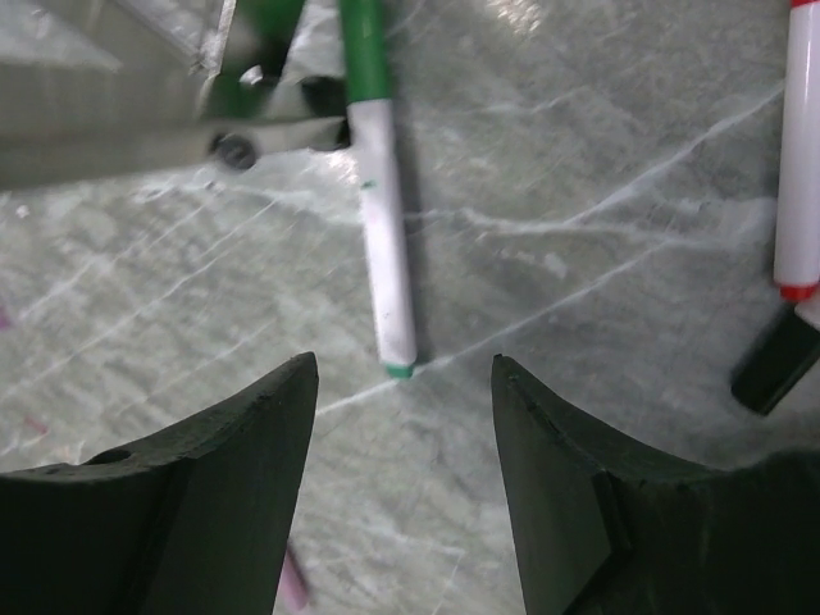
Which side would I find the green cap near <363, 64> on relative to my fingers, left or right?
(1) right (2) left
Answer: (2) left
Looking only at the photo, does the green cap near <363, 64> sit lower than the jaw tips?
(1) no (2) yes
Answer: (1) no
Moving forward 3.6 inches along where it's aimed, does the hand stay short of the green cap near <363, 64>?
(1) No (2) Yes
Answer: (1) No
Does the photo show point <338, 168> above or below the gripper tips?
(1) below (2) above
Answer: (2) above
